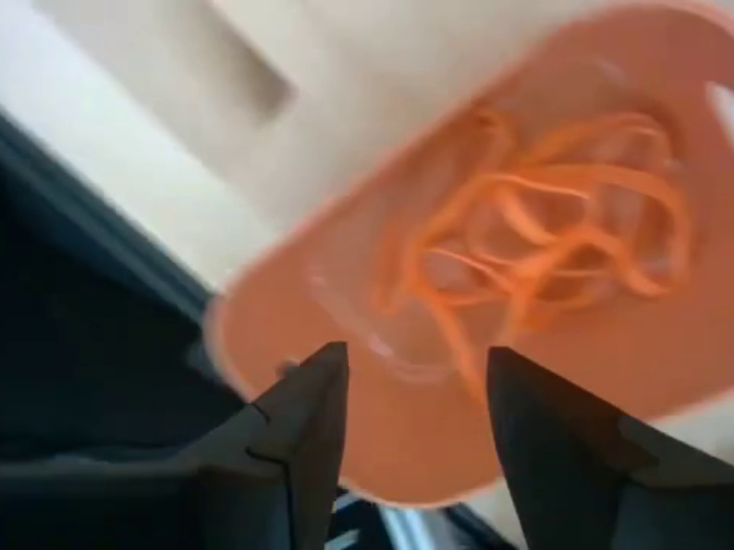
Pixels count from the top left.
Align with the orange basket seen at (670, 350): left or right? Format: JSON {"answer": "right"}
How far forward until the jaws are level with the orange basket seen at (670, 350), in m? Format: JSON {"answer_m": 0.033}
